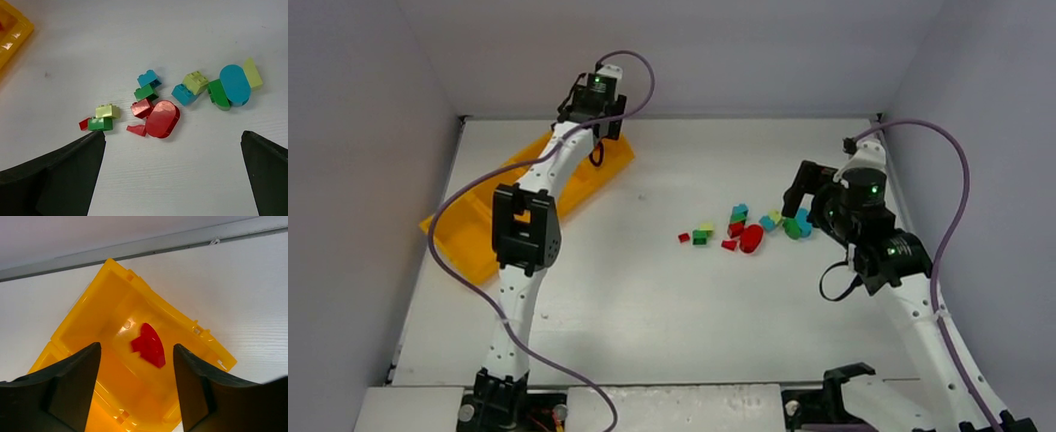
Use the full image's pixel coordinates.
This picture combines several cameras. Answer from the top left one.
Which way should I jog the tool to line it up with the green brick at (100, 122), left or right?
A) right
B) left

B

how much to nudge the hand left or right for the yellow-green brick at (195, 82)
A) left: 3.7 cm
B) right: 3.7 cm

B

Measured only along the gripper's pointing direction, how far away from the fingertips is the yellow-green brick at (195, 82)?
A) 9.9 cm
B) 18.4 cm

B

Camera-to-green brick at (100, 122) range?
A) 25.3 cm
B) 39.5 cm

B

